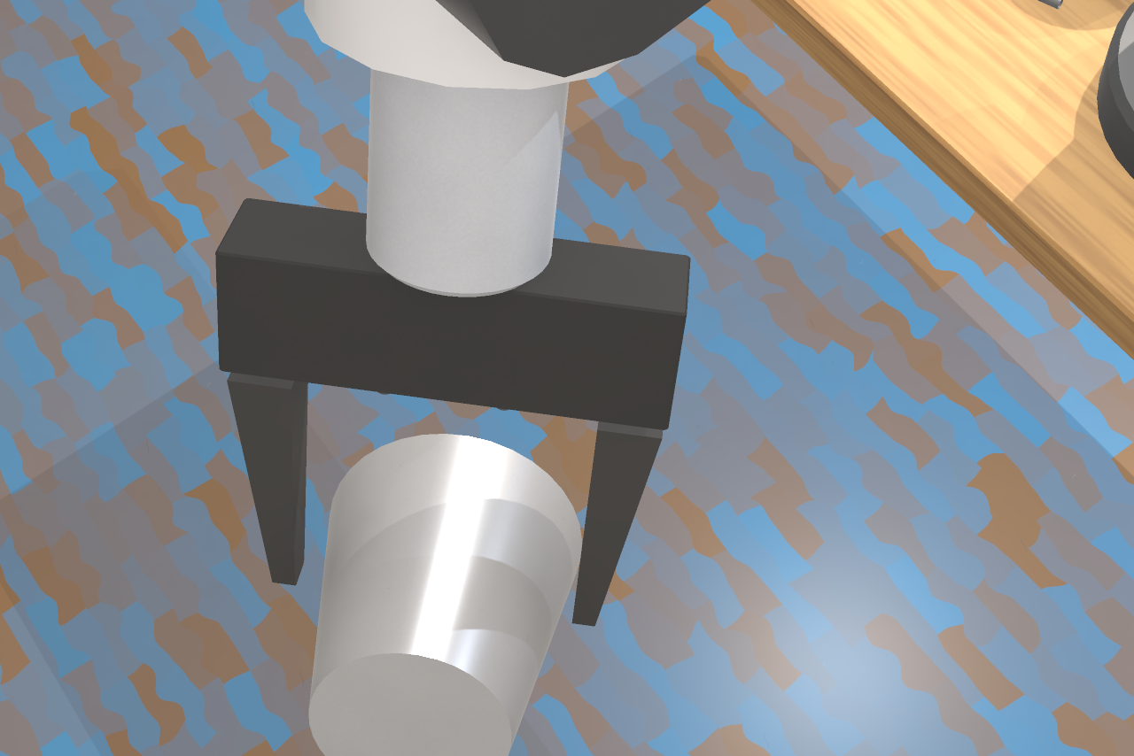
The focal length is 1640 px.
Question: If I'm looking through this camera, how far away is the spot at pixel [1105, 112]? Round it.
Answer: Roughly 31 inches

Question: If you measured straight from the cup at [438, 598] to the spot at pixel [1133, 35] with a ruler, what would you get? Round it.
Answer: Roughly 19 inches

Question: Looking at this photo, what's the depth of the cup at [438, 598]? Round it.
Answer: Roughly 19 inches

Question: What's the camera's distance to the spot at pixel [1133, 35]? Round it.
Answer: Roughly 31 inches

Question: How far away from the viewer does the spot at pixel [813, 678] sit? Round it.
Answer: Roughly 62 inches

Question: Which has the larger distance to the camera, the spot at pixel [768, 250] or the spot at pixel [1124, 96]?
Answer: The spot at pixel [768, 250]

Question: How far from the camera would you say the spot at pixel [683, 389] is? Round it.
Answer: Roughly 68 inches

